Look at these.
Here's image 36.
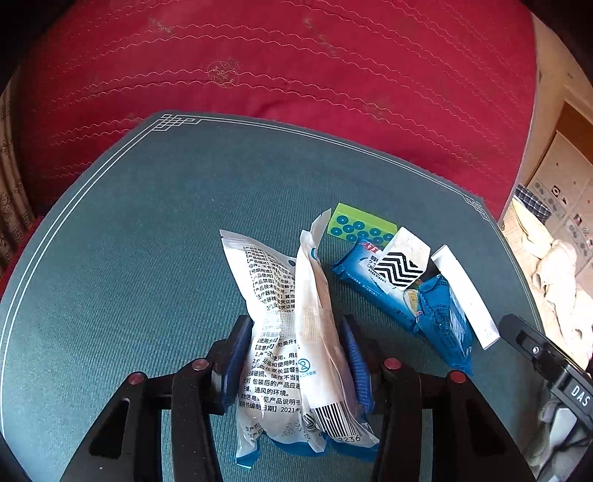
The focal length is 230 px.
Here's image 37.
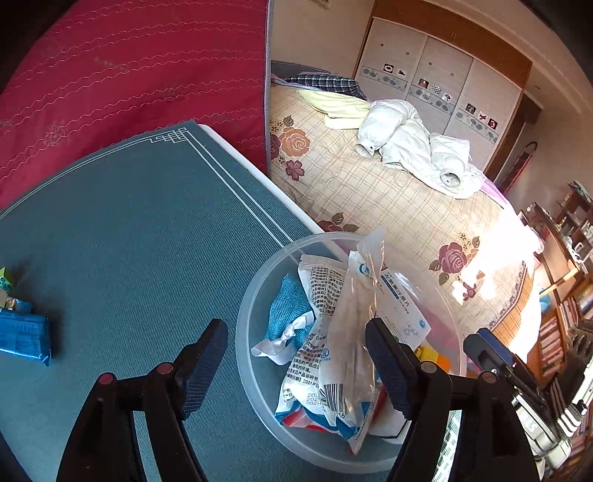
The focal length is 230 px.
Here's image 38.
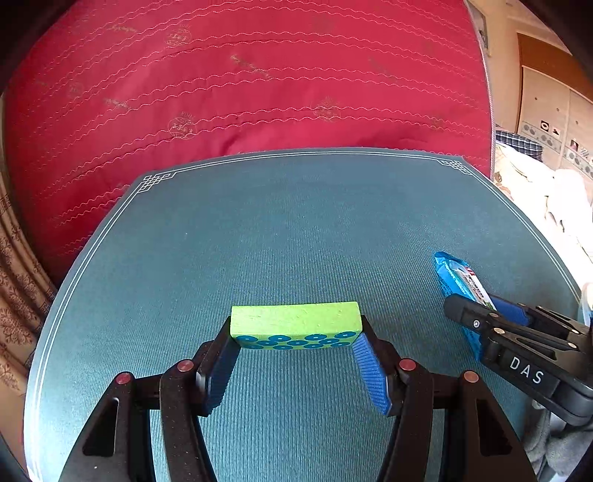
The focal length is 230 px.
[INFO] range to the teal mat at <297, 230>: 24cm
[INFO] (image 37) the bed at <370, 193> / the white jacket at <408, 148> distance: 26cm
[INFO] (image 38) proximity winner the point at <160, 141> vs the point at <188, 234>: the point at <188, 234>
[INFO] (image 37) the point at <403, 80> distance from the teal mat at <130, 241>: 356cm
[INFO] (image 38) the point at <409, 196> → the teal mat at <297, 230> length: 18cm
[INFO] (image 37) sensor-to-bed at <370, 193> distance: 81cm
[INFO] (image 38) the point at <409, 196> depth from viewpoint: 29cm
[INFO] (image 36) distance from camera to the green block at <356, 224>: 19cm
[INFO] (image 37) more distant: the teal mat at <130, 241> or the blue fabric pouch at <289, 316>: the teal mat
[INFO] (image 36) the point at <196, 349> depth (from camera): 12cm
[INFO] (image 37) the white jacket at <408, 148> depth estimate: 76cm
